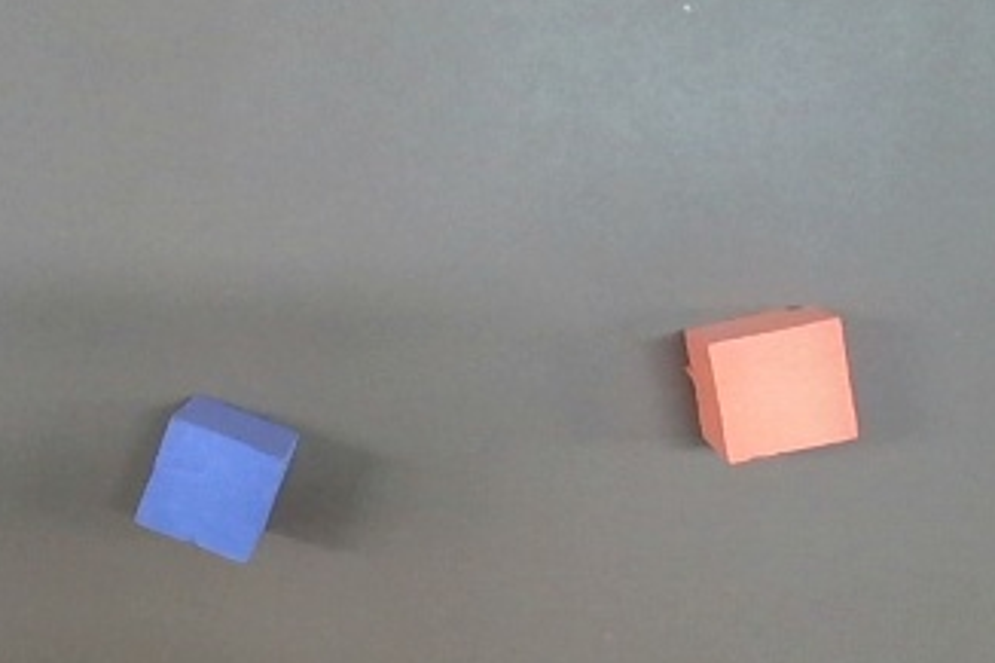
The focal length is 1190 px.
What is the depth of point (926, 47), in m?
0.573
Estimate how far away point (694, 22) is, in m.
0.579
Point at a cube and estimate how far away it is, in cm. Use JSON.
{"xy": [224, 453], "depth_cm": 57.9}
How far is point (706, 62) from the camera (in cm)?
58.3
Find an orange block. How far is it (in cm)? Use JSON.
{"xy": [773, 374], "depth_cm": 55.1}
